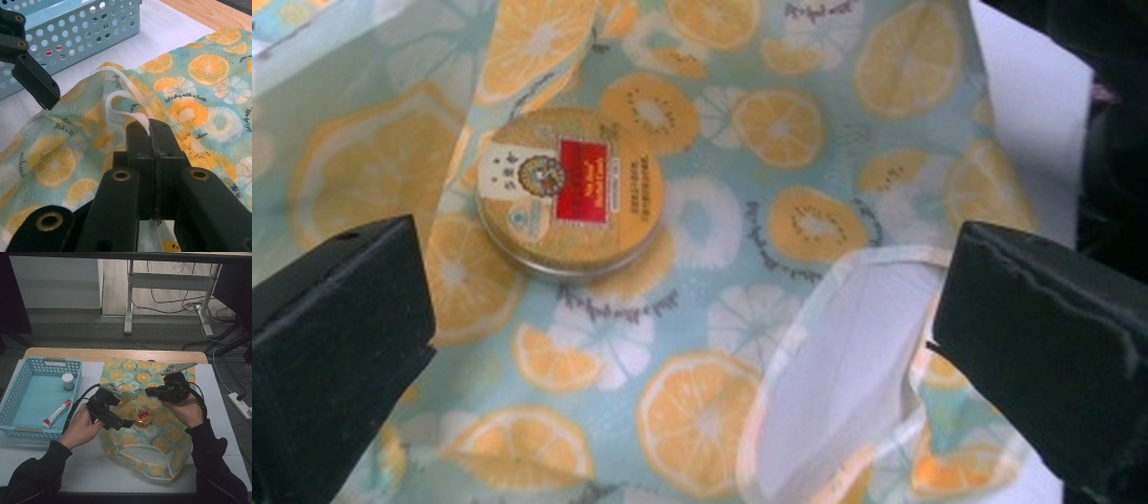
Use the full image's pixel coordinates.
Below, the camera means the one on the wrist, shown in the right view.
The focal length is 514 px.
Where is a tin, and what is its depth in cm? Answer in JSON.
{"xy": [569, 190], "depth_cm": 19.1}
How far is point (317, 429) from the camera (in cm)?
6.2
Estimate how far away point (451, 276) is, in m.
0.189
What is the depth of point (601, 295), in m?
0.200
